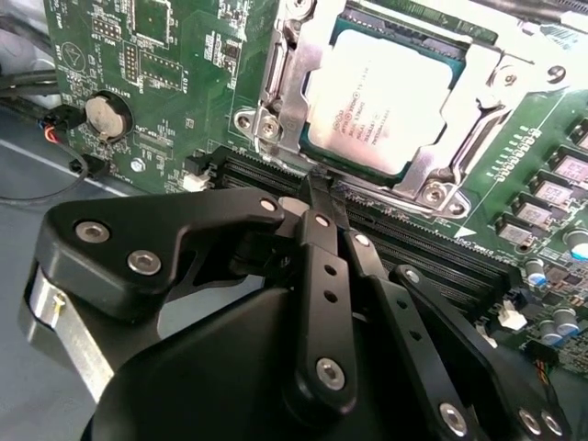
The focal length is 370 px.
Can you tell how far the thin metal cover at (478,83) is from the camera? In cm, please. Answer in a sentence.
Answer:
The distance between the lens and the thin metal cover at (478,83) is 11.2cm.
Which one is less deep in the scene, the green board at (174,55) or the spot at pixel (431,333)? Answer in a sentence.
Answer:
Depth-wise, of the green board at (174,55) and the spot at pixel (431,333), the nearer is the spot at pixel (431,333).
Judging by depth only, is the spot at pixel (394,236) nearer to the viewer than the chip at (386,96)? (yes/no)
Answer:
no
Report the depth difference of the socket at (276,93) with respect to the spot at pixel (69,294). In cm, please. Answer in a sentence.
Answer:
Behind the spot at pixel (69,294), at a greater camera distance, sits the socket at (276,93), by 6.7cm.
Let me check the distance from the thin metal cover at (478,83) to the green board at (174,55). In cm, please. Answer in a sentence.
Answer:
From the thin metal cover at (478,83) to the green board at (174,55) it is 11.3cm.
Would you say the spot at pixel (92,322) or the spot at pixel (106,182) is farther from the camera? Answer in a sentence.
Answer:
For the spot at pixel (92,322) versus the spot at pixel (106,182), the deeper object is the spot at pixel (106,182).
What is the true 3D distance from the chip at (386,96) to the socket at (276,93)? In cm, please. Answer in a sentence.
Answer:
The 3D distance between the chip at (386,96) and the socket at (276,93) comes to 4.0cm.
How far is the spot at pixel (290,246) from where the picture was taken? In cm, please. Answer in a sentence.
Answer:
The camera sees the spot at pixel (290,246) at a depth of 11.2cm.
